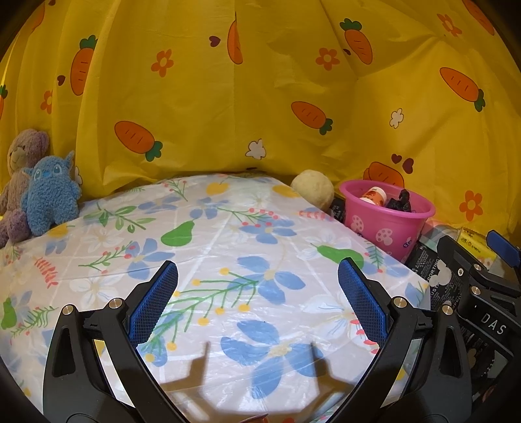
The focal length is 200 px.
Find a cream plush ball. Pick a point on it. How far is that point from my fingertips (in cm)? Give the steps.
Where the fingertips would meet: pixel (257, 259), depth ≈ 13.1 cm
Cream plush ball: pixel (313, 185), depth ≈ 56.3 cm
Ahead = object depth − fingertip depth = 56.3 − 13.1 = 43.2 cm
Right of the fingertips ≈ 16.4 cm
Down from the fingertips ≈ -9.8 cm
Total distance = √(ahead² + right² + down²) = √(43.2² + 16.4² + (-9.8)²) = 47.2 cm
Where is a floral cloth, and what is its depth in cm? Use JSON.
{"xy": [257, 306], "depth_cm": 21.9}
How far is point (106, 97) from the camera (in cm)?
33.4
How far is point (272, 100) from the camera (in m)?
0.555
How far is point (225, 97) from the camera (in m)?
0.427
